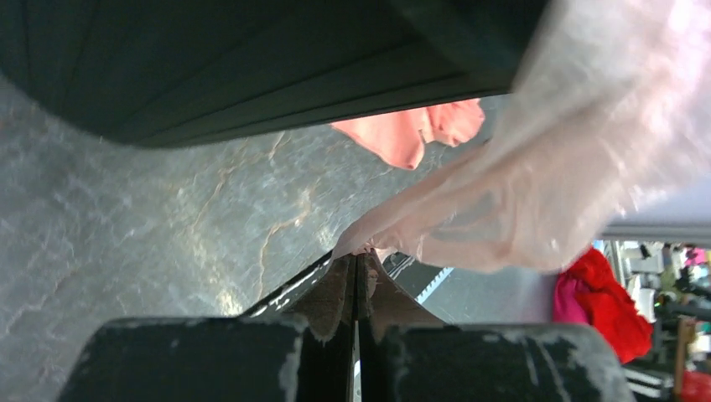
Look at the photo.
Query: between the surface at 96,135 and the surface at 121,69 which is further from camera
Result: The surface at 96,135.
Query: Is the surface at 47,46 nearer the camera than the surface at 18,122, or is it the reverse?
Result: The surface at 47,46.
Query: How far is the surface at 47,46 located from the surface at 115,87, in inches?
Result: 0.9 in.
Query: Straight-line distance, the surface at 12,170 to the surface at 121,69, in inches?
Result: 6.1 in.
Query: Compute the norm of the vector from the surface at 96,135 to the surface at 18,122. Answer in inches.
Result: 1.4 in.
Query: What's the distance to the surface at 12,170 from the camera position, in inches?
Result: 7.9 in.
Query: Which has the larger depth value, the surface at 302,164 or the surface at 115,87?
Result: The surface at 302,164.
